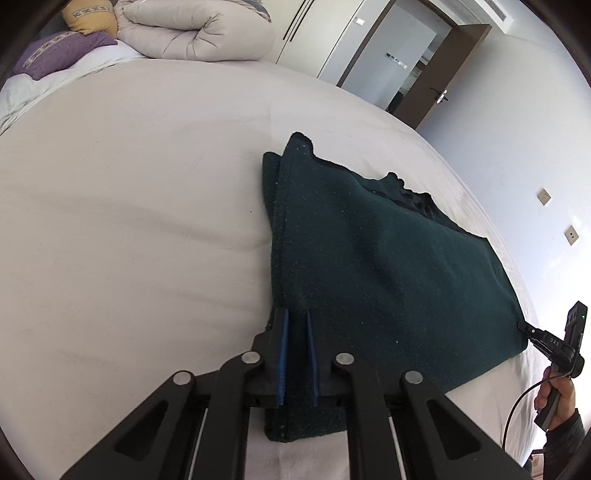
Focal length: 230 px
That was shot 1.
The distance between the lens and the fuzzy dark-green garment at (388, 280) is 17 cm.
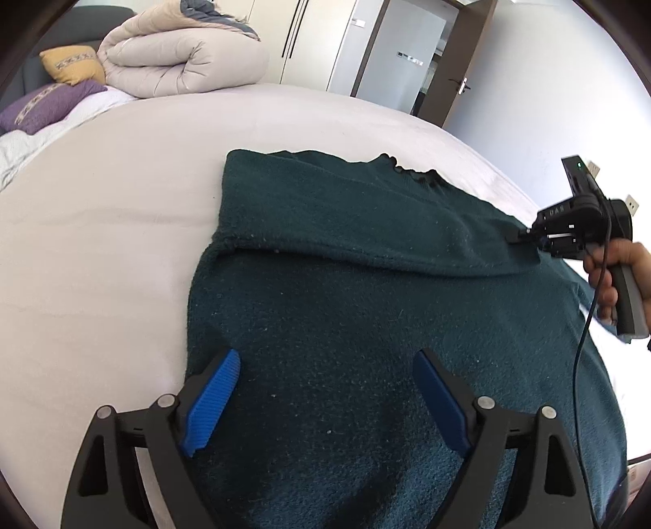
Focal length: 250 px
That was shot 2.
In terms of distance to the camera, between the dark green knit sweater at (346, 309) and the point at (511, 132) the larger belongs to the point at (511, 132).
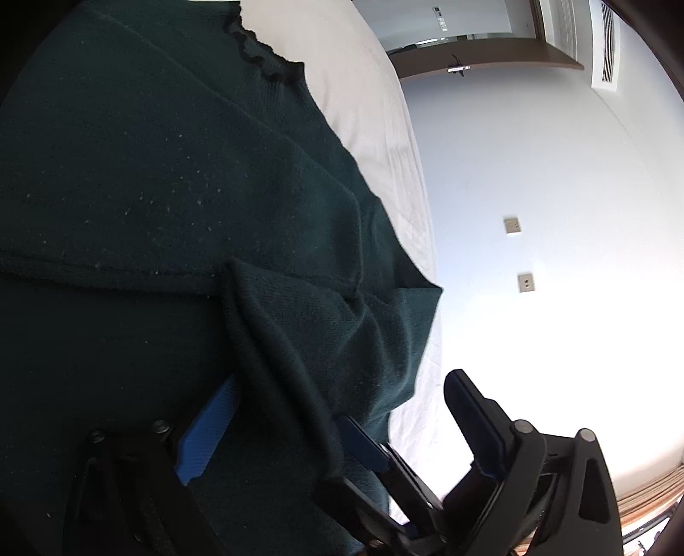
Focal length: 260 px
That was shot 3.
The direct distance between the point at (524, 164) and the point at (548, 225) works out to 42 cm.
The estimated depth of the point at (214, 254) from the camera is 11 cm.
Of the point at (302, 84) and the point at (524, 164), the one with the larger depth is the point at (524, 164).
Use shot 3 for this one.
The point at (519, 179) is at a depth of 116 cm.
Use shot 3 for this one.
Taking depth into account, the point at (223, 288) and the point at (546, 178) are 172 cm apart.
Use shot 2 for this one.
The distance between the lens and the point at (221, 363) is 10 cm.
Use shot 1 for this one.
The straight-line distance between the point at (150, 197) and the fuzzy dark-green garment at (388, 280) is 20 cm.
